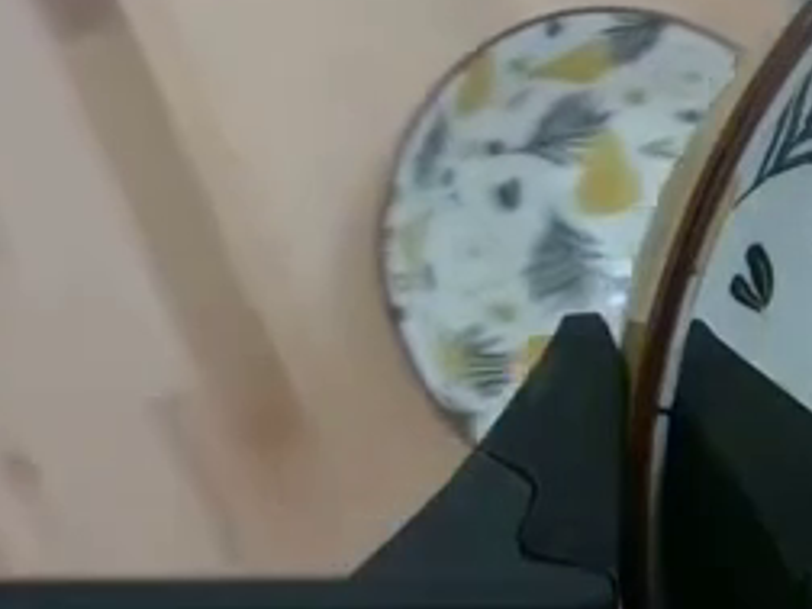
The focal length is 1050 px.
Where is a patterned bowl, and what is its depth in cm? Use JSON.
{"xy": [552, 120], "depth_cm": 26.3}
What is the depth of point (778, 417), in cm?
8.0
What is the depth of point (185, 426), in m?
0.414
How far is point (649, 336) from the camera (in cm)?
9.1
